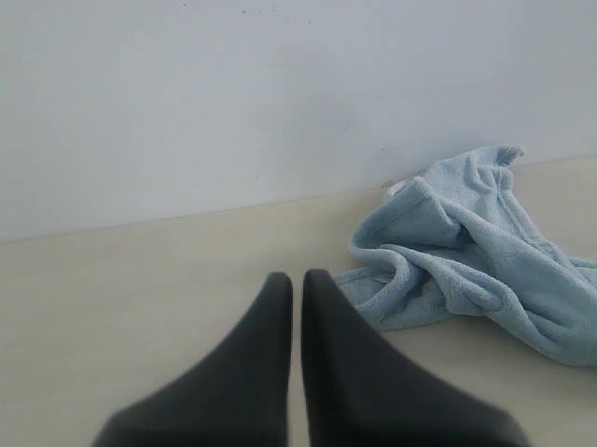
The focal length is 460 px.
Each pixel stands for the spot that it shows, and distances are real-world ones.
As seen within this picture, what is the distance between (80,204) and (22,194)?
7.4cm

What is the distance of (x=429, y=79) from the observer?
2.356ft

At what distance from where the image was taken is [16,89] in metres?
0.587

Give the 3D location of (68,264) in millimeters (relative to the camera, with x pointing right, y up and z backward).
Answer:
(-295, -79, -599)

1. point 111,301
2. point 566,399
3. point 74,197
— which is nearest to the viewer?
point 566,399

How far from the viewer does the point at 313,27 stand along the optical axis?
2.096ft

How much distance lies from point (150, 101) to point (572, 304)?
21.63 inches

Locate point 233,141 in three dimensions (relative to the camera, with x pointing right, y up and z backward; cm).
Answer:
(-9.4, 9.3, -68.9)

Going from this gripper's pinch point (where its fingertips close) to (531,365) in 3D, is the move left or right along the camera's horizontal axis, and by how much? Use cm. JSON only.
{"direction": "right", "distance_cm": 20.2}

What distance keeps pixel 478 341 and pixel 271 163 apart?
15.95 inches

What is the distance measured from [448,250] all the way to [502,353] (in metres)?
0.139

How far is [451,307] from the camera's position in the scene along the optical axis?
0.447m

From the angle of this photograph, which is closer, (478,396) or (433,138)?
(478,396)

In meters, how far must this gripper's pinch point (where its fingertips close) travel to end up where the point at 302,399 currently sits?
0.285

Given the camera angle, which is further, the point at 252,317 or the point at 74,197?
the point at 74,197

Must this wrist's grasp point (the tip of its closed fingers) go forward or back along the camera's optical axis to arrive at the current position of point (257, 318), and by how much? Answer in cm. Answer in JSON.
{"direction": "back", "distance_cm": 3.0}

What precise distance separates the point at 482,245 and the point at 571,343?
0.125 m

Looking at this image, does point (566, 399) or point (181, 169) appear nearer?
point (566, 399)

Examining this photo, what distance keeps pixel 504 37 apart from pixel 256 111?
0.399 m

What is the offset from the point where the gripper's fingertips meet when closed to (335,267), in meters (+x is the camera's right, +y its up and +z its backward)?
(0.045, -0.047, -0.438)

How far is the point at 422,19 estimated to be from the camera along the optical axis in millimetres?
670

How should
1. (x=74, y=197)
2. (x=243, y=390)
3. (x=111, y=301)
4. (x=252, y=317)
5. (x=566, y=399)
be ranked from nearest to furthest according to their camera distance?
(x=243, y=390), (x=252, y=317), (x=566, y=399), (x=111, y=301), (x=74, y=197)

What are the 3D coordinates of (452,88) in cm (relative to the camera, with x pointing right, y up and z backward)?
(24.9, 18.2, -73.6)

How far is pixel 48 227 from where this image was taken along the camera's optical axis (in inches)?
26.80

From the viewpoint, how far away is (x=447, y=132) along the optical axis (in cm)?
77.3

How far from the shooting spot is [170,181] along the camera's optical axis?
2.274 ft

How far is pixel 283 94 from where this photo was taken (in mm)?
674
